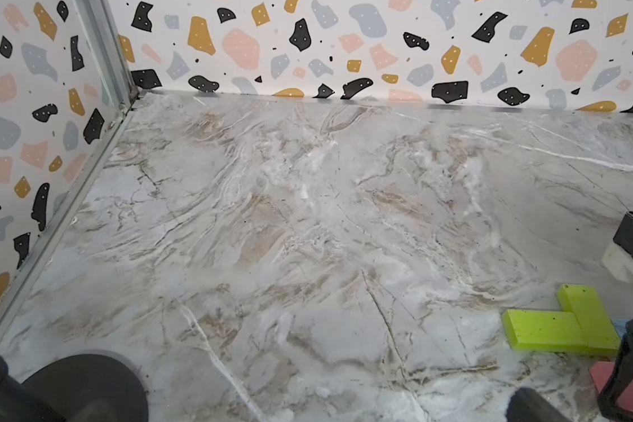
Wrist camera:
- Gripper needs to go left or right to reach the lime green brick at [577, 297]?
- Right.
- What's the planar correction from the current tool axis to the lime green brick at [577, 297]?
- Right 254 millimetres; down 140 millimetres.
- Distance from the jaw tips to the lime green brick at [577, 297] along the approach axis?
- 209 millimetres.
